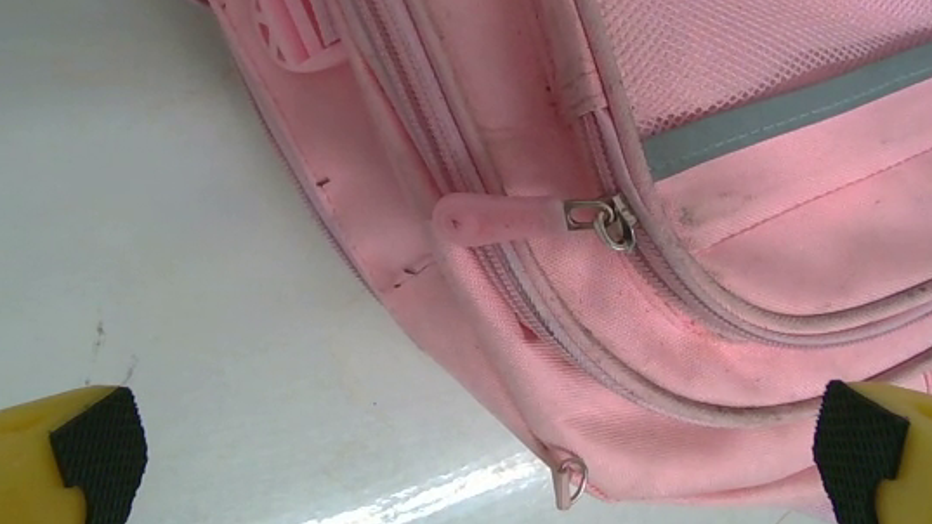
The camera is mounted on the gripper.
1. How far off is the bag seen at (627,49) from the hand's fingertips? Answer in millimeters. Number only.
91
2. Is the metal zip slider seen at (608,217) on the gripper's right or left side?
right
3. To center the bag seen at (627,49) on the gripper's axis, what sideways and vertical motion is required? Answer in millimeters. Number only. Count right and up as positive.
[33, 29]
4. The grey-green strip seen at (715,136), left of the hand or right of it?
right
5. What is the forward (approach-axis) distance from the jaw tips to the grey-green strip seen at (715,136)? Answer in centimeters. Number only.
7
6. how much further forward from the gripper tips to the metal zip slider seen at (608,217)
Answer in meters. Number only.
0.06
